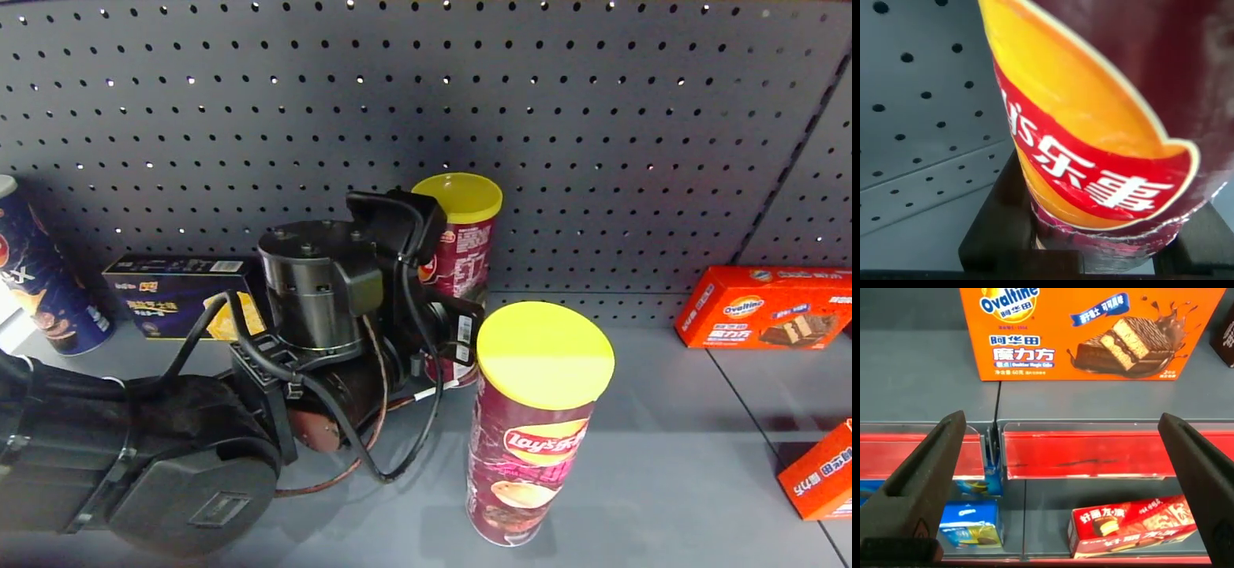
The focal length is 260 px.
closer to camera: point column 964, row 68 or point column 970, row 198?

Point column 964, row 68

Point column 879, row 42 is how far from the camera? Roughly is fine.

About 12 centimetres

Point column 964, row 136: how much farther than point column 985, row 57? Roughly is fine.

About 4 centimetres

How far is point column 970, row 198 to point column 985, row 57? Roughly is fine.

About 14 centimetres

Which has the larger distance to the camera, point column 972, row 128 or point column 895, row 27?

Point column 972, row 128

